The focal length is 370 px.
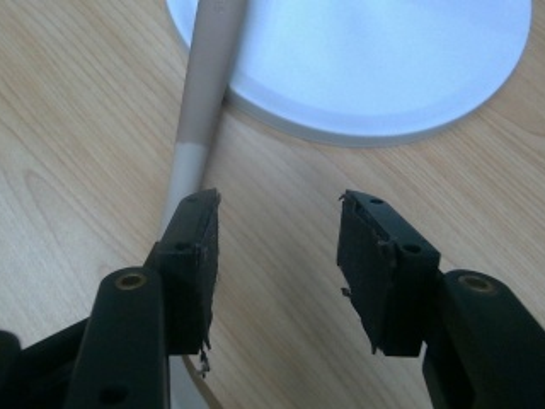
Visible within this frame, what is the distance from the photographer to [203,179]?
0.586 feet

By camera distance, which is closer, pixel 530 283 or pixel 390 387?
pixel 390 387

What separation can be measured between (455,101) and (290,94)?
0.278 ft

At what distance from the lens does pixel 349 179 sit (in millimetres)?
189

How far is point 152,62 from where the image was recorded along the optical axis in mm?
192

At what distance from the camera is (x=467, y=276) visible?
0.073m

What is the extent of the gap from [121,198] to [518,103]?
0.715ft

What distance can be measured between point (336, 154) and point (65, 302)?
14.5 centimetres

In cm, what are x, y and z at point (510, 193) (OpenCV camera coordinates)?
(12.1, -0.6, 19.8)

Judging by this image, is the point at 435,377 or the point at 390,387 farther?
the point at 390,387

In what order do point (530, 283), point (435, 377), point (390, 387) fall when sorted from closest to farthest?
point (435, 377), point (390, 387), point (530, 283)

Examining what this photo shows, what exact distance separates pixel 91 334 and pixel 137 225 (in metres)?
0.119

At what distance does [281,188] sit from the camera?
0.183 meters

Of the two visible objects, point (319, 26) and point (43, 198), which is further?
point (319, 26)

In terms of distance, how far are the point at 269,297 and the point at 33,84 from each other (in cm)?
16.1

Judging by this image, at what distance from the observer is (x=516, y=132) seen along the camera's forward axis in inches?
8.22

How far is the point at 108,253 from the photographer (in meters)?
0.163

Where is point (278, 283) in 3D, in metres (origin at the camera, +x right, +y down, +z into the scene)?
(0.002, 0.036, 0.170)

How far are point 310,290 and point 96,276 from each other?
0.319 feet

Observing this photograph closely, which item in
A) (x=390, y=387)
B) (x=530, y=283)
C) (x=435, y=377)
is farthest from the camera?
(x=530, y=283)

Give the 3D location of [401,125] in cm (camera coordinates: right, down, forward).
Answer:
(6.3, -3.9, 18.7)

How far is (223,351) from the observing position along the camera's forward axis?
159 mm

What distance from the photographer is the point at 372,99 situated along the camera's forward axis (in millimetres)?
191
